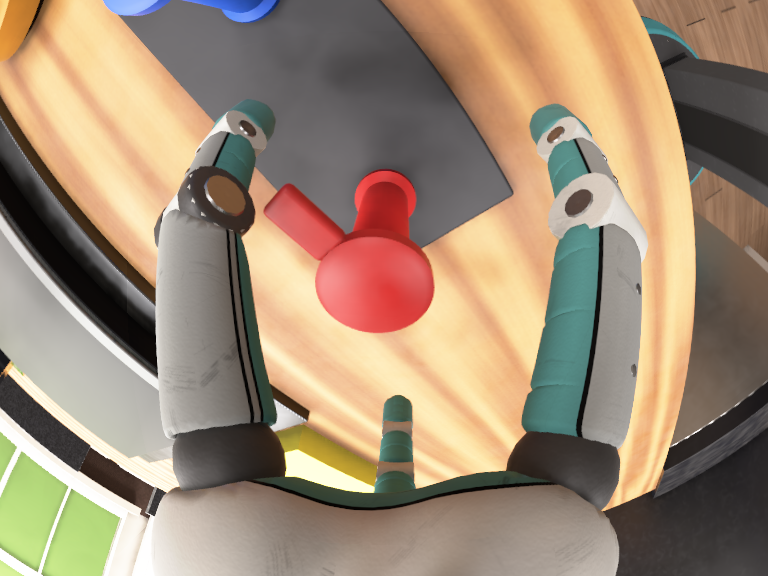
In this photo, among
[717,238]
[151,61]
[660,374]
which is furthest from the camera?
[717,238]

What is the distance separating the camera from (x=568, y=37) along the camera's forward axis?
0.346ft

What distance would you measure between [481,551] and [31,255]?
31.3 cm

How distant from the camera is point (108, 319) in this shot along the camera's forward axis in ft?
0.643

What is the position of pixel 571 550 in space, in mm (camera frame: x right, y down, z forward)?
(20, 28, 23)

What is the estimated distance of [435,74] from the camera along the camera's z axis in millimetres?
122

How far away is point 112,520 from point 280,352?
203.1 cm

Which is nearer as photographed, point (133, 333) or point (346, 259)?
point (346, 259)

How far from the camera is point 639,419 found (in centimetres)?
30.6

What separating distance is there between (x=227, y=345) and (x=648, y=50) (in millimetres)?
217

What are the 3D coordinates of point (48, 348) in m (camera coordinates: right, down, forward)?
(-0.393, 0.071, 0.233)

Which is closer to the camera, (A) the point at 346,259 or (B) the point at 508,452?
(A) the point at 346,259

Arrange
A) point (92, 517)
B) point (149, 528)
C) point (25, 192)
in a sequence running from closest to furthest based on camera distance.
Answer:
point (25, 192) < point (92, 517) < point (149, 528)

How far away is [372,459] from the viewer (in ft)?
1.161

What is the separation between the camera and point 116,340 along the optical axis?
0.661 feet

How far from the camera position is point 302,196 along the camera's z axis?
0.271 feet

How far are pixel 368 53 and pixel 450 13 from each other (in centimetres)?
4.2

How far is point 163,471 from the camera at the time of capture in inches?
21.38

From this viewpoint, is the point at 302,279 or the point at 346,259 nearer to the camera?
the point at 346,259

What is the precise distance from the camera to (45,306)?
7.43 inches

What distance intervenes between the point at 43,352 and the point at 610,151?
57.8 centimetres

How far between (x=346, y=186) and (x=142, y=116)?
132 millimetres

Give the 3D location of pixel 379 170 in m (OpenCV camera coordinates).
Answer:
(-0.002, -0.056, 0.149)
